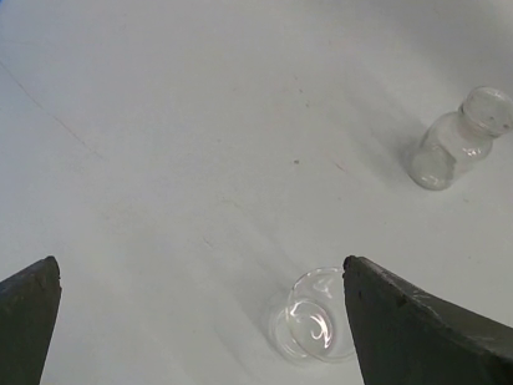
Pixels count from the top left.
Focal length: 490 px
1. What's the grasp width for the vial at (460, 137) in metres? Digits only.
0.042
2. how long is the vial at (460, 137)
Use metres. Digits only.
0.092
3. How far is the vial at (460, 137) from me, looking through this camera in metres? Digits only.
0.349
